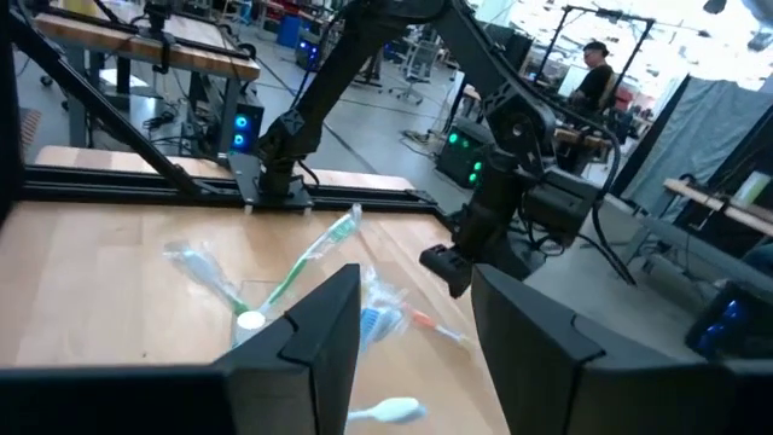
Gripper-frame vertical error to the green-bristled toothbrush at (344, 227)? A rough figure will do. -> 10 centimeters down
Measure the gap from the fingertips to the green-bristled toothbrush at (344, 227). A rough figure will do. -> 29 centimeters
